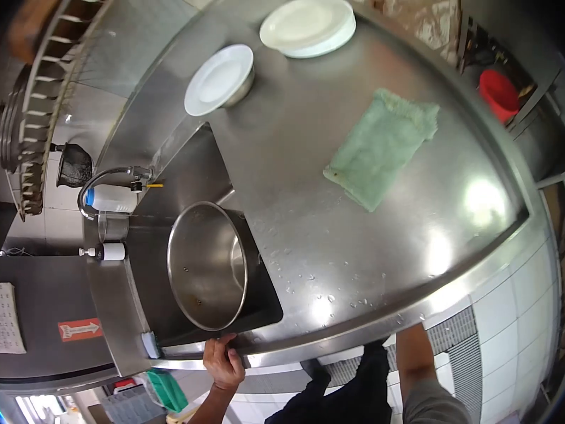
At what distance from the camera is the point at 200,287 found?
2.320ft

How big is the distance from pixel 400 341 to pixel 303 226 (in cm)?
33.0

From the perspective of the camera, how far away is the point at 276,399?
1.285 meters

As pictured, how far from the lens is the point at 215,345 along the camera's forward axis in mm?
365

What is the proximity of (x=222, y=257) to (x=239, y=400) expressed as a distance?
5.384 ft

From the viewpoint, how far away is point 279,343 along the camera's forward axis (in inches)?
13.91

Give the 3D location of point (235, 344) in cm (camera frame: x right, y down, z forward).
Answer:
(-9.8, 28.6, 39.6)

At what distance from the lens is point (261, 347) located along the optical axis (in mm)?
368

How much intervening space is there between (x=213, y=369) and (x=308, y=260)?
309mm

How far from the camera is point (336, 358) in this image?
3.331ft

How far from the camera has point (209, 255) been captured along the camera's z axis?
0.788 metres

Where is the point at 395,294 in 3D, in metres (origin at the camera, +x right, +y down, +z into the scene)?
(0.170, 0.120, 0.275)

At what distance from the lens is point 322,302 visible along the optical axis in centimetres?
32.5

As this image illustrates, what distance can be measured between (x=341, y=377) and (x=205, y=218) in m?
1.273

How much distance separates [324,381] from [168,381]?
118.9cm

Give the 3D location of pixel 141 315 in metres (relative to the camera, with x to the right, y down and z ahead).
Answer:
(-0.549, 0.399, 0.643)

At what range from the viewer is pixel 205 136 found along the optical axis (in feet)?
1.840
